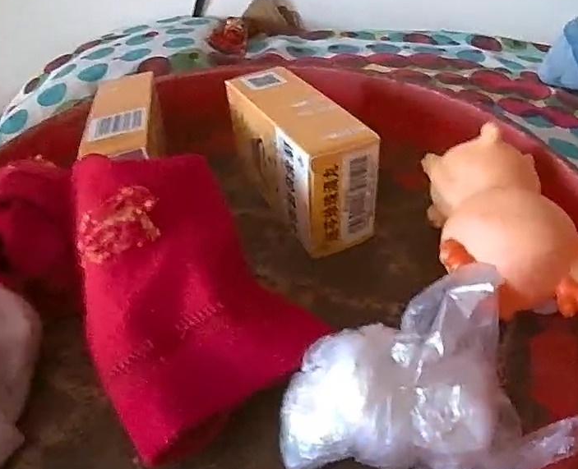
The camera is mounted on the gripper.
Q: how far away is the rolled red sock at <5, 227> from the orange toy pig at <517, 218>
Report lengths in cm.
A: Roughly 17.8 centimetres.
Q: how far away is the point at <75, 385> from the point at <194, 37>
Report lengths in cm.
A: Roughly 31.0 centimetres.
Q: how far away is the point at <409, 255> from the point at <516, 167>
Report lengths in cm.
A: Roughly 5.8 centimetres.
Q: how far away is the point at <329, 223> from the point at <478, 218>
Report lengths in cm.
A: Roughly 5.9 centimetres.
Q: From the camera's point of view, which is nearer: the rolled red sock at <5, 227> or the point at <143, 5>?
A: The rolled red sock at <5, 227>, I think.
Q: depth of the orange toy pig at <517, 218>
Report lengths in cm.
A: That's 15.6 centimetres.
